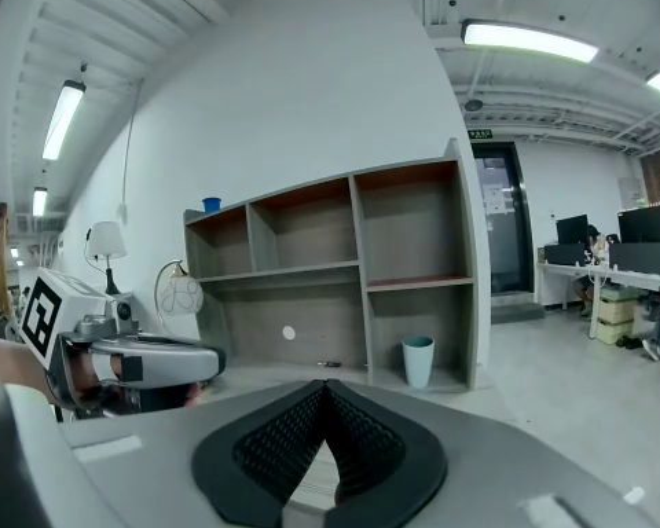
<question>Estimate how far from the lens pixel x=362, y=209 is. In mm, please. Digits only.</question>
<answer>565</answer>
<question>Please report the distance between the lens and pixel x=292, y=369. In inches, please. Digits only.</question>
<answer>25.6</answer>
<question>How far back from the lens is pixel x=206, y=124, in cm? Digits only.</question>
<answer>81.5</answer>
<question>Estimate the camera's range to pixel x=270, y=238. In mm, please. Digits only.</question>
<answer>663</answer>
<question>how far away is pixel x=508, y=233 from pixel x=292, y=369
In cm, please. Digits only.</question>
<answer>353.6</answer>
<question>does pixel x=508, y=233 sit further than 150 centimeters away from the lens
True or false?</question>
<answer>True.</answer>
